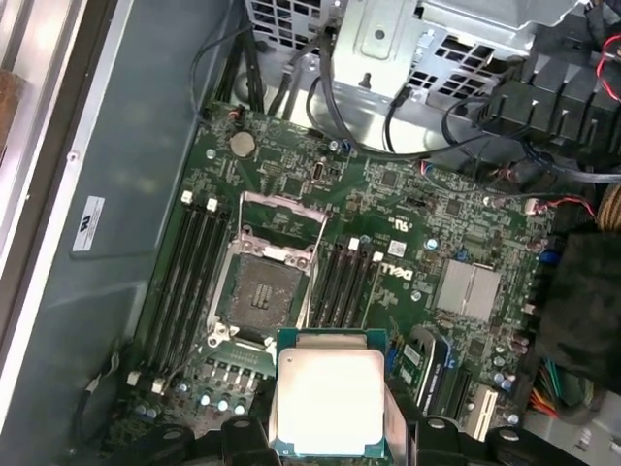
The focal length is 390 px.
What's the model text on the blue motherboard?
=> The motherboard is green, not blue.
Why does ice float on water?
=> Water expands as it freezes, so ice is less dense than the liquid.
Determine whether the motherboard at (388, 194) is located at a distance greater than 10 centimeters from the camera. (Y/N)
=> Y.
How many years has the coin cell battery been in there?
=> The photo can't show how long the battery has been installed.
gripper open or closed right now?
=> Closed on a processor
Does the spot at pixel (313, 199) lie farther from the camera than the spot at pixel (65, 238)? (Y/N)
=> Y.
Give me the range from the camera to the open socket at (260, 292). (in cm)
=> The camera is 31.2 centimeters from the open socket at (260, 292).
